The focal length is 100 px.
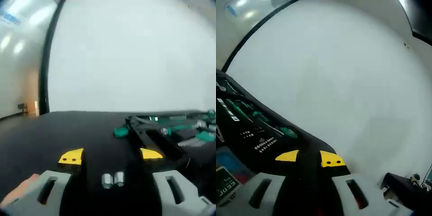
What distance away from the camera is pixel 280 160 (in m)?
0.078

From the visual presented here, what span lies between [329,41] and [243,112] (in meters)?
0.753

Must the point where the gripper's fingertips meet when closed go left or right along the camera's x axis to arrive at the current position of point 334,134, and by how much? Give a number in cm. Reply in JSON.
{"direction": "right", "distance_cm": 7.7}

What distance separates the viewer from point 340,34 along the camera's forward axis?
0.639 metres

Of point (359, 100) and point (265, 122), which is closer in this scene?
point (265, 122)

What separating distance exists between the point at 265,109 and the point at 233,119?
328mm

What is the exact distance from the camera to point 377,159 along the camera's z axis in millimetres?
590

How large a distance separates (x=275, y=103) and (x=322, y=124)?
33.7 cm

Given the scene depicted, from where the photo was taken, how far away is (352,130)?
1.939ft

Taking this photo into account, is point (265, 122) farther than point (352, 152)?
No

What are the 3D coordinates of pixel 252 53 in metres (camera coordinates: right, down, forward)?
(-0.620, -0.503, 0.575)

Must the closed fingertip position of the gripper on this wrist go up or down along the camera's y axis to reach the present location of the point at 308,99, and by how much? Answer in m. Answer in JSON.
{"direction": "up", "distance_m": 0.110}

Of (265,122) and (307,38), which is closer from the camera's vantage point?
(265,122)

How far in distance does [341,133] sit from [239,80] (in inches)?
36.33

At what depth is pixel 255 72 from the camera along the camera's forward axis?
0.570 meters

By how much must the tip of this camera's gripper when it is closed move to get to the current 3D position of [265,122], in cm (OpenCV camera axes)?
(-15.9, -1.4, 10.8)

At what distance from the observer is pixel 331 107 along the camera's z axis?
592 mm

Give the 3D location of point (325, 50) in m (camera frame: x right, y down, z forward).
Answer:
(0.029, -0.424, 0.617)

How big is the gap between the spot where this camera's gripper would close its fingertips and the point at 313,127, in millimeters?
458

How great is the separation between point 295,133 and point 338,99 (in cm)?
37.4

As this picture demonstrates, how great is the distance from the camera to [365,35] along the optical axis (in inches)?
25.98

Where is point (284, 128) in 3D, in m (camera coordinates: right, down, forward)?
(-0.126, 0.067, 0.286)

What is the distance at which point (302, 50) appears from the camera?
1.990 ft

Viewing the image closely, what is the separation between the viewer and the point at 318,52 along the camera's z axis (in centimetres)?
61.3

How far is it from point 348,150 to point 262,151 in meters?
0.573
